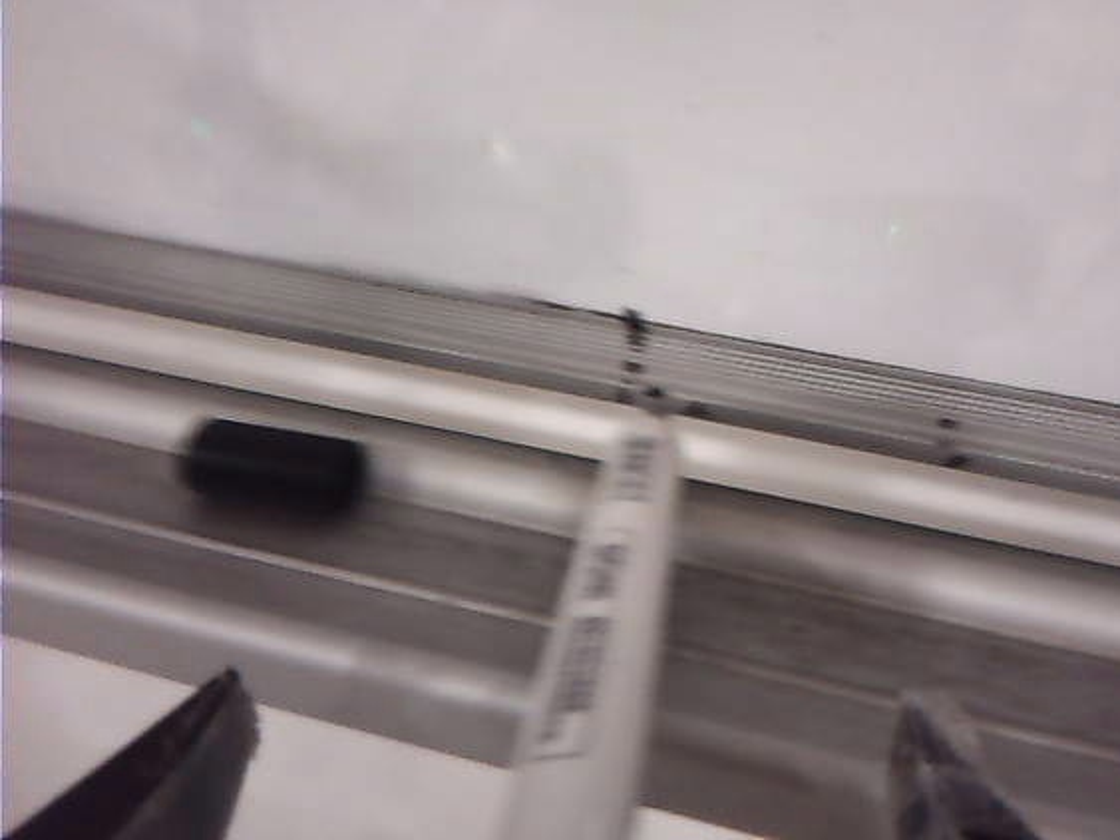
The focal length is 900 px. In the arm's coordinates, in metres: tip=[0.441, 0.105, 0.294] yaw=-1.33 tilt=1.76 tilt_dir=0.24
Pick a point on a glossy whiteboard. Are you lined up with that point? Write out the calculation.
Glossy whiteboard: pixel (947, 128)
Spot straight below the gripper: (564, 775)
Offset right in the image ≈ 0.057 m
Offset up in the image ≈ 0.082 m
Image right, in the arm's axes = (cos(yaw), sin(yaw)) = (cos(-1.33), sin(-1.33)) = (0.238, -0.971)
Image up, in the arm's axes = (-sin(yaw), cos(yaw)) = (0.971, 0.238)
Move = offset right * image right + offset up * image up = 0.057 * (0.238, -0.971) + 0.082 * (0.971, 0.238) = (0.093, -0.036) m
Target = tip + move = (0.441, 0.105) + (0.093, -0.036) = (0.534, 0.069) m
Length of the move = sqrt(0.093^2 + (-0.036)^2) = 0.100 m
Lined up (within 0.02 m)? 0.100 >= 0.02, so no
